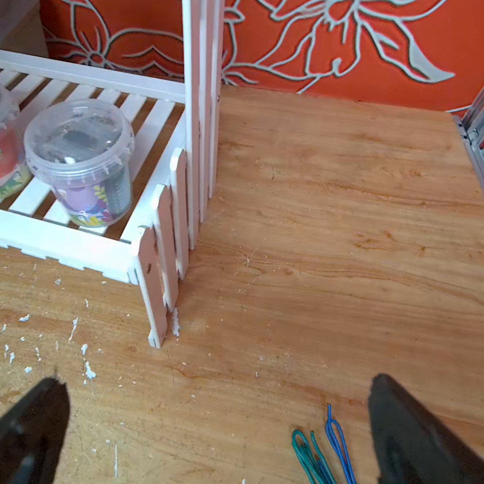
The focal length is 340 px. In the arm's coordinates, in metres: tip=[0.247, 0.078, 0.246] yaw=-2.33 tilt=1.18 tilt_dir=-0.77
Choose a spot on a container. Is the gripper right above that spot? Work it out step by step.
Container: pixel (79, 139)
Going straight down, the gripper lands at: (207, 475)
Offset right in the picture ≈ -0.095 m
Offset up in the picture ≈ 0.160 m
Picture right, in the arm's axes = (cos(yaw), sin(yaw)) = (cos(-2.33), sin(-2.33)) = (-0.688, -0.725)
Picture up, in the arm's axes = (-sin(yaw), cos(yaw)) = (0.725, -0.688)
Move = offset right · picture right + offset up · picture up = -0.095 · (-0.688, -0.725) + 0.160 · (0.725, -0.688) = (0.181, -0.041) m
New position = tip + move = (0.247, 0.078) + (0.181, -0.041) = (0.428, 0.037) m
Length of the move = √(0.181² + (-0.041)²) = 0.186 m
Lined up (within 0.02 m)? 0.186 ≥ 0.02, so no
